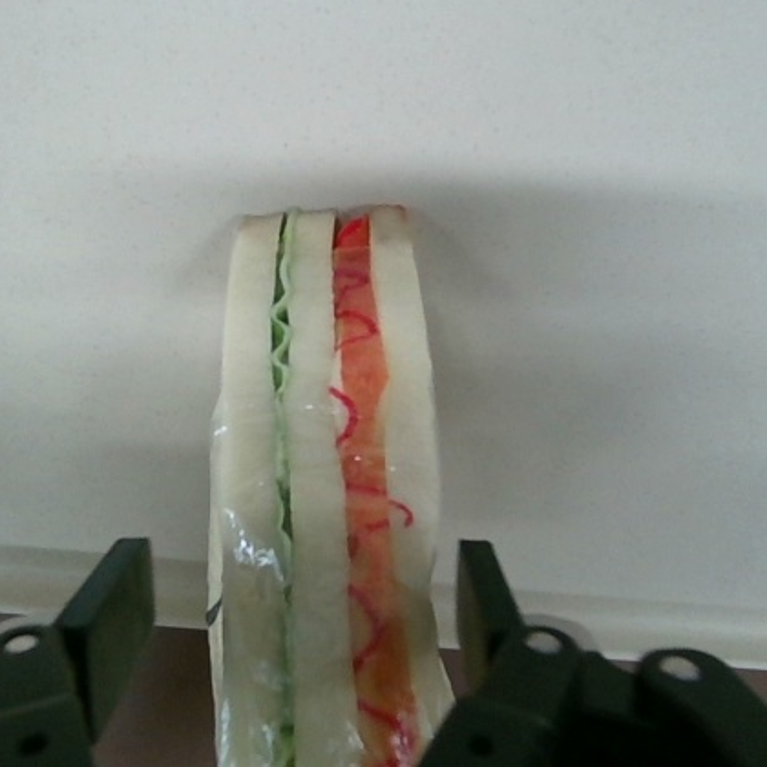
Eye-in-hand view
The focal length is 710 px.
For the fingertips to meet the sandwich at column 331, row 437, what sideways, vertical and forward/back shift is required in mm? Answer in JSON. Count right and up and forward as positive. -> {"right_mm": 5, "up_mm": 29, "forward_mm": 7}
how much do i slide the jaws over and up or down so they're lined up on the cream-beige tray at column 594, row 110
I need it in mm. Answer in JSON. Use signs: + is right and up. -> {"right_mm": 76, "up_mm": 108}
